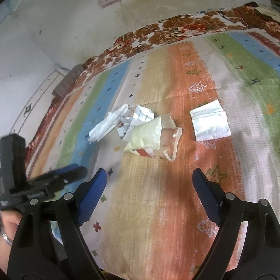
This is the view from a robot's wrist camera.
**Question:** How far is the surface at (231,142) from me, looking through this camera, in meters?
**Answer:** 0.174

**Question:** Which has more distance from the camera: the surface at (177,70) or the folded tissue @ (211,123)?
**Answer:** surface at (177,70)

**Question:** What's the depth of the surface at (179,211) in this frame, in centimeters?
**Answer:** 16.1

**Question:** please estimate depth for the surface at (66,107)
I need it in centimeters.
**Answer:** 73.9

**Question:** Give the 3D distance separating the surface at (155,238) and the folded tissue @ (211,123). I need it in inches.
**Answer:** 7.9

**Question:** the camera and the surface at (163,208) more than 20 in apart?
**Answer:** no

